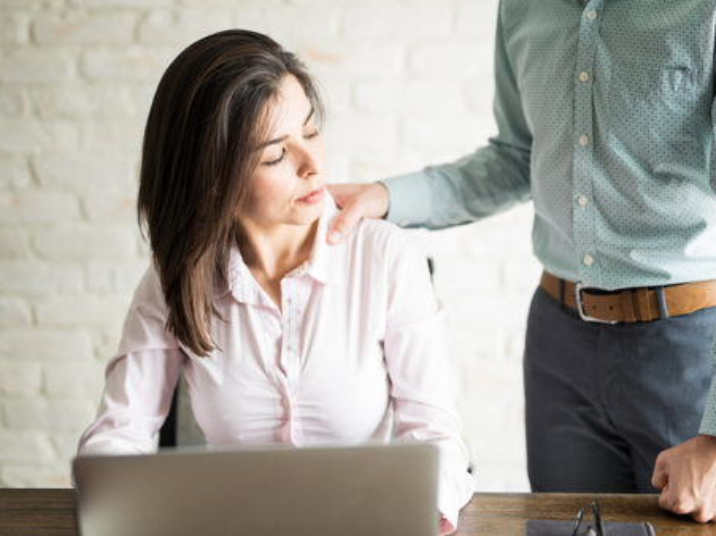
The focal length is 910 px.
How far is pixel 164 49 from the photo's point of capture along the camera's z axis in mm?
2319

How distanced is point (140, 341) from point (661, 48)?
2.94 feet

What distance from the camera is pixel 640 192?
138 cm

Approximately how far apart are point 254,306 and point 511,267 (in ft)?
3.52

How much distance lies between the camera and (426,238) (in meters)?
2.31

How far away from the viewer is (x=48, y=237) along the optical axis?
243cm

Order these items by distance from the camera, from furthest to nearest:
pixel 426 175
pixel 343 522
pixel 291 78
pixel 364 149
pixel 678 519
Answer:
pixel 364 149
pixel 426 175
pixel 291 78
pixel 678 519
pixel 343 522

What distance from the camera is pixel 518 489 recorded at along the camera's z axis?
2459mm

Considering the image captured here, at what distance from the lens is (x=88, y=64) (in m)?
2.35

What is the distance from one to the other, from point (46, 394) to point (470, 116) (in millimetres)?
1368

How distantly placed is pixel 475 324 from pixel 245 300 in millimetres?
1074

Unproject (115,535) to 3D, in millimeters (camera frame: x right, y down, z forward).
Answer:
(-245, 270, 926)

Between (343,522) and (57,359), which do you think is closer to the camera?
(343,522)

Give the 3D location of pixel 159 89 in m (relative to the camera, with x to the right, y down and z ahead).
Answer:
(-0.29, -0.26, 1.32)

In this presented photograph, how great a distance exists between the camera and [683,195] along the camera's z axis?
1.38 metres

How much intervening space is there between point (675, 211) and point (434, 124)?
984 millimetres

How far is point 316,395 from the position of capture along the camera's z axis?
53.5 inches

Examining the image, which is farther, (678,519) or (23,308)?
(23,308)

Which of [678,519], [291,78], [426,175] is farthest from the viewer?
[426,175]

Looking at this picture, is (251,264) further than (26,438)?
No

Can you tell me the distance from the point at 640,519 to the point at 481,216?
722 millimetres

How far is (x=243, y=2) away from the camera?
2.27 metres

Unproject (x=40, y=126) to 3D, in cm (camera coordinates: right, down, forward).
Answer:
(-83, -37, 240)
